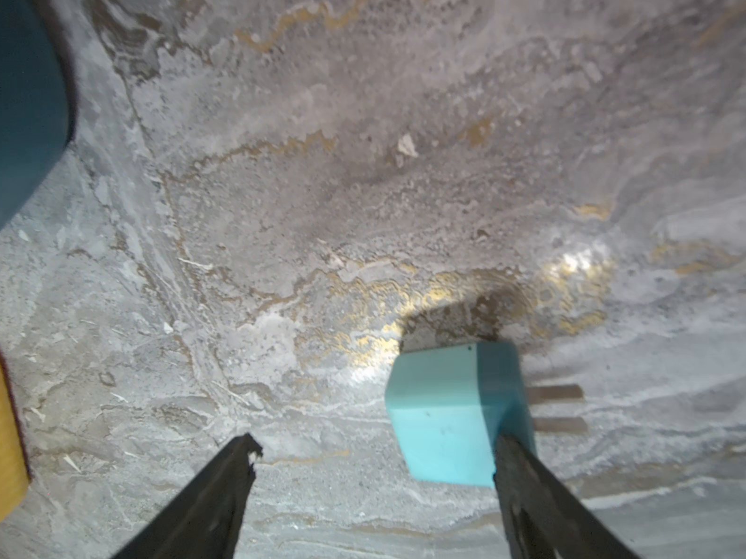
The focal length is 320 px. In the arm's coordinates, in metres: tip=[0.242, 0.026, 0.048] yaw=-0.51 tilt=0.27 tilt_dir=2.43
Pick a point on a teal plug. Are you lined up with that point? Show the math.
Teal plug: pixel (446, 412)
Where the gripper would land: (392, 418)
Offset right in the image: about 0.018 m
Offset up in the image: about 0.008 m
Image right, in the arm's axes = (cos(yaw), sin(yaw)) = (cos(-0.51), sin(-0.51)) = (0.873, -0.488)
Image up, in the arm's axes = (-sin(yaw), cos(yaw)) = (0.488, 0.873)
Move = offset right * image right + offset up * image up = 0.018 * (0.873, -0.488) + 0.008 * (0.488, 0.873) = (0.020, -0.002) m
New position = tip + move = (0.242, 0.026) + (0.020, -0.002) = (0.262, 0.024) m
Distance to move = sqrt(0.020^2 + (-0.002)^2) = 0.02010 m
Lined up (within 0.02 m)? 0.02010 >= 0.02, so no
